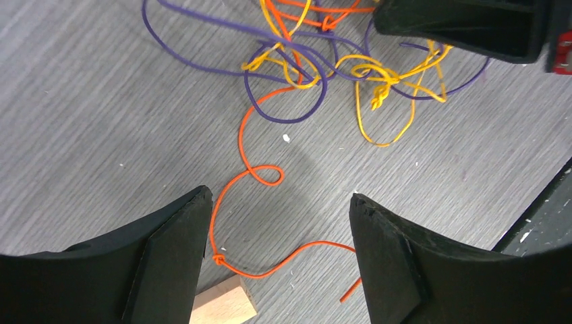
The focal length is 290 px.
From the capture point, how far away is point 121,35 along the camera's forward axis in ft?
0.503

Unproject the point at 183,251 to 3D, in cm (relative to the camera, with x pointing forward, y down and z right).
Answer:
(10.9, 3.3, -3.8)

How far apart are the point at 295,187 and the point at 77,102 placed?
132 mm

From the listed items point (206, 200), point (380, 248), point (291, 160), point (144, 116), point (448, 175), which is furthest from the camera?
point (448, 175)

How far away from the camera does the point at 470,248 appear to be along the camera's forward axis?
76 millimetres

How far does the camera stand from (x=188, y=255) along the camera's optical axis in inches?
4.53

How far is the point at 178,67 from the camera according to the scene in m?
0.162

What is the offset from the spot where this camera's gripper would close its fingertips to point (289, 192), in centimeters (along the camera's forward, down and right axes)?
(3.9, 0.1, 0.5)

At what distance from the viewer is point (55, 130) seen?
0.504ft

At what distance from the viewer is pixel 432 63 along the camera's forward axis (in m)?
0.192

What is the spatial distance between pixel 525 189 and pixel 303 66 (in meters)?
0.207

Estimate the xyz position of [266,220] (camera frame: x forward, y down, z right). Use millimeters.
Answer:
(188, 37, -13)

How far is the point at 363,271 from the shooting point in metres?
0.123

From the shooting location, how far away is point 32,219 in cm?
15.8

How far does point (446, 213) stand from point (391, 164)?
6.3 centimetres

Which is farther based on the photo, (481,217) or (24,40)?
(481,217)

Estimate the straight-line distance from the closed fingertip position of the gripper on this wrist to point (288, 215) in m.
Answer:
0.045

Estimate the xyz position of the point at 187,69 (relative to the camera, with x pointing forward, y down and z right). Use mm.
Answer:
(163, -52, -55)

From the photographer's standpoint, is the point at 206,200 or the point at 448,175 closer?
the point at 206,200

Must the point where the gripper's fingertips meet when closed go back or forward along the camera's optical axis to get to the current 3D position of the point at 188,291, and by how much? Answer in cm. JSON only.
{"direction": "back", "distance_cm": 3.4}

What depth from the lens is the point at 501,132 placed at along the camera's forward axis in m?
0.219

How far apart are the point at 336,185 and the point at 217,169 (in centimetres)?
7.9

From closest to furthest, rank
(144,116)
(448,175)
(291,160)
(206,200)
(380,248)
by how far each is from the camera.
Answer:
1. (380,248)
2. (206,200)
3. (144,116)
4. (291,160)
5. (448,175)

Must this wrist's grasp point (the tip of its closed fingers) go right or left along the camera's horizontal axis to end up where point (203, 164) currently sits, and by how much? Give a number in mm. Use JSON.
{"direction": "left", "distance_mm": 46}

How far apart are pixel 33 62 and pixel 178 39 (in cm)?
7.2

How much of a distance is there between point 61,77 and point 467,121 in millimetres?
257

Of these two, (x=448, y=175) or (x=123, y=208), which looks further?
(x=448, y=175)
